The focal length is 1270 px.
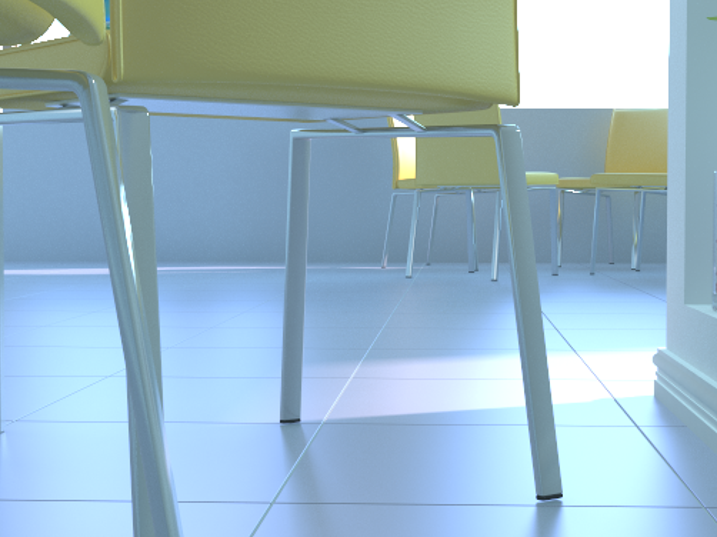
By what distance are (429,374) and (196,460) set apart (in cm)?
68

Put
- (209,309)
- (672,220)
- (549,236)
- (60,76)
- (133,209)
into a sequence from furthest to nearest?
(549,236)
(209,309)
(672,220)
(133,209)
(60,76)

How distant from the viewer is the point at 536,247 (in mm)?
5832

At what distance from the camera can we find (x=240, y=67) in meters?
0.92

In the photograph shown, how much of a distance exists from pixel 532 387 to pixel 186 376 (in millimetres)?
894

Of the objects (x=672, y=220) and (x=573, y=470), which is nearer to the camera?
(x=573, y=470)

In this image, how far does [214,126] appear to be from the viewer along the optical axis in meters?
5.92

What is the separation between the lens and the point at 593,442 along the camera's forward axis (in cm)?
131

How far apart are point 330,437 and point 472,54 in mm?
489

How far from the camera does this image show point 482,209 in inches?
230

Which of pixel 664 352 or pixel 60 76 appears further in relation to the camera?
pixel 664 352

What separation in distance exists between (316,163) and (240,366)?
3.98m

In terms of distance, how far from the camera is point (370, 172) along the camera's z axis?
588 cm

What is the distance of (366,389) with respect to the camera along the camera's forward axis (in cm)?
171

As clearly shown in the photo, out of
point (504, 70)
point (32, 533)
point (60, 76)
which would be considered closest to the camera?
point (60, 76)

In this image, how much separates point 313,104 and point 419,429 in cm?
46

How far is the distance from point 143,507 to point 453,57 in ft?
1.40

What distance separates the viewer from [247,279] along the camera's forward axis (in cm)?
445

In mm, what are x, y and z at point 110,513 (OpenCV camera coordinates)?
(-196, 194, 1016)

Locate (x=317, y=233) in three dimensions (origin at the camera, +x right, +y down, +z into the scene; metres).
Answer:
(-0.19, -0.16, 5.91)

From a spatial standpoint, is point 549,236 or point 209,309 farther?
point 549,236

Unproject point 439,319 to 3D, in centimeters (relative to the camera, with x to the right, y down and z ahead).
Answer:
(18, 11, 281)

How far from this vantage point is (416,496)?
1069mm
